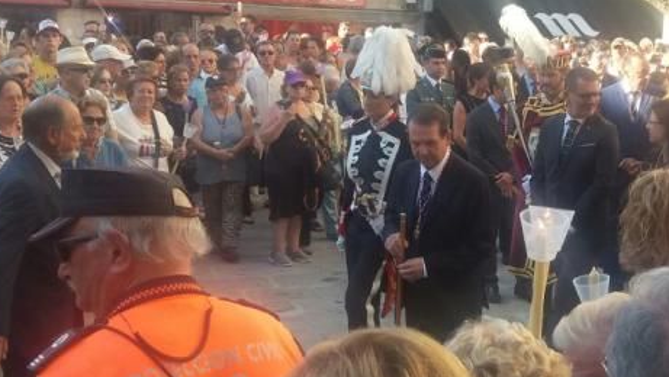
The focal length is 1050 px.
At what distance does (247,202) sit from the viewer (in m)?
11.5

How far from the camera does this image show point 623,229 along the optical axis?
430 cm

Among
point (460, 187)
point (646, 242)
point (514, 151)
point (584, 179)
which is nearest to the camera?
point (646, 242)

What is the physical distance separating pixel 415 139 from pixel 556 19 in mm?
18970

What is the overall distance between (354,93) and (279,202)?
1.37 metres

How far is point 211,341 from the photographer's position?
260cm

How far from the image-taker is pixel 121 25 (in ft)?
70.1

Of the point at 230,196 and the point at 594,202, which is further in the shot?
the point at 230,196

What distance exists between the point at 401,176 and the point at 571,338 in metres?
3.16

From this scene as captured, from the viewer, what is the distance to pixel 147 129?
8.20 metres

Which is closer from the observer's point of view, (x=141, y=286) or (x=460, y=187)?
(x=141, y=286)

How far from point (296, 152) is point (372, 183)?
3.16m

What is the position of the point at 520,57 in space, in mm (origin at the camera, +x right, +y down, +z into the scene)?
(2590, -1836, 14447)

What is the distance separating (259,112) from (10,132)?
4531mm

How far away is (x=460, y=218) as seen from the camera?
568 cm

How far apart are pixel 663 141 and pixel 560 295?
120 cm

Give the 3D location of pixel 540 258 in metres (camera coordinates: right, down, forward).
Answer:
(0.81, 0.28, 4.11)

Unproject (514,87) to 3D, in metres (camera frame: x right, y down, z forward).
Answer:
(1.95, -1.10, 11.25)

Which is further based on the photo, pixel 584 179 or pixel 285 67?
pixel 285 67

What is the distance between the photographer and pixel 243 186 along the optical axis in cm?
1007

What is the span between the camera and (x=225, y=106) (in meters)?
9.90

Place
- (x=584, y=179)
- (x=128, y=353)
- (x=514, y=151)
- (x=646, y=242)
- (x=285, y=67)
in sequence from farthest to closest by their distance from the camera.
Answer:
(x=285, y=67) > (x=514, y=151) > (x=584, y=179) > (x=646, y=242) > (x=128, y=353)

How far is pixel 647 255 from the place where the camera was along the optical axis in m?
4.16
